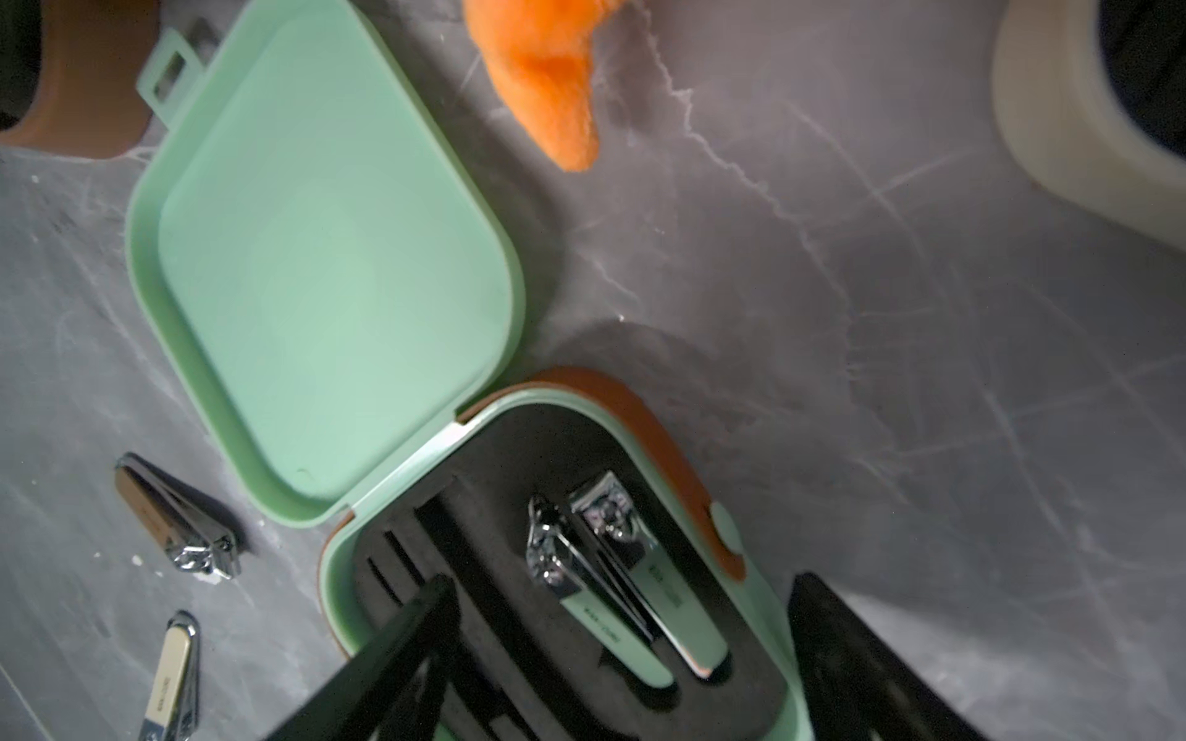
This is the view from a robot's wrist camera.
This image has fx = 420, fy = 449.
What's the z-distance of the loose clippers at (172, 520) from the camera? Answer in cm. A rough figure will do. I'd estimate 14 cm.
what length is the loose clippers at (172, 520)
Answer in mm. Somewhere around 59 mm.
